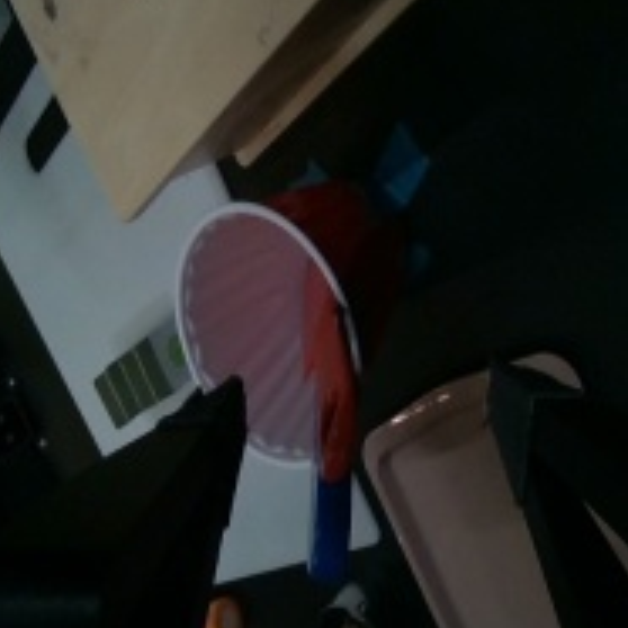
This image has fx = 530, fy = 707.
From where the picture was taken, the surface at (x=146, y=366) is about 42.3cm away.
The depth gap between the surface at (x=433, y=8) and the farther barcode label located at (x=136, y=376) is 16.6cm.
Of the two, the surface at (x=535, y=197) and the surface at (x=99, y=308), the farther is the surface at (x=99, y=308).
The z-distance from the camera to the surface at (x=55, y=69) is 25.6cm.
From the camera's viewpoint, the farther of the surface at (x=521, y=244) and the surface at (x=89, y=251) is the surface at (x=89, y=251).
